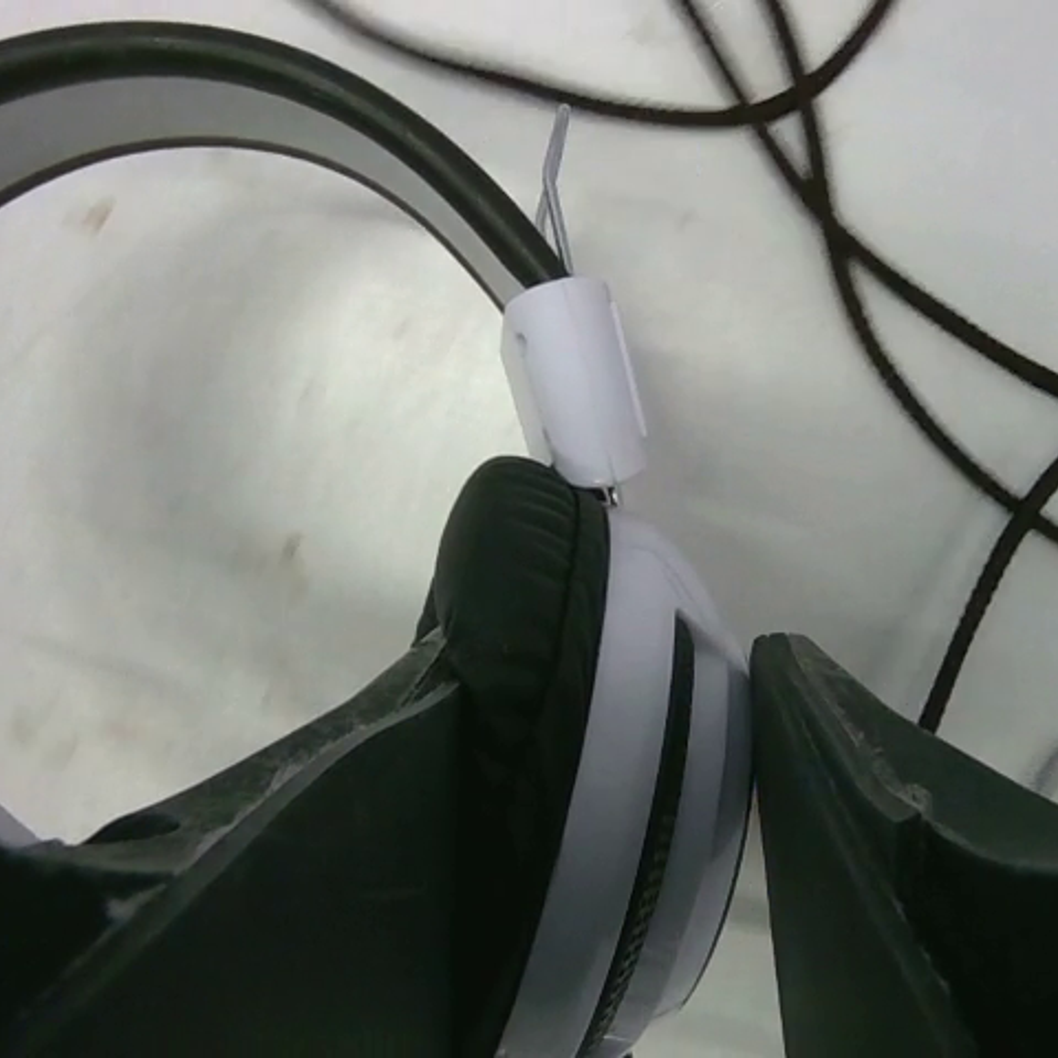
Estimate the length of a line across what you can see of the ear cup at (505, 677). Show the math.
Physical size: about 6.9 cm
Opposite edges: (456, 988), (539, 463)
Size in pixels = sqrt((539 - 456)^2 + (988 - 463)^2) = 532 px
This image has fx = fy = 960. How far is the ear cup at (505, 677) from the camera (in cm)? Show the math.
Depth = focal length * physical size / size in pixels = 960 * 6.9 / 532 = 12.5 cm
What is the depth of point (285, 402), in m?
0.229
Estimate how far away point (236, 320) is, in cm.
22.8
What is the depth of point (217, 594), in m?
0.234
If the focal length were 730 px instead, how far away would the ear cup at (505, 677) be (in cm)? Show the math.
Depth = focal length * physical size / size in pixels = 730 * 6.9 / 532 = 9.5 cm
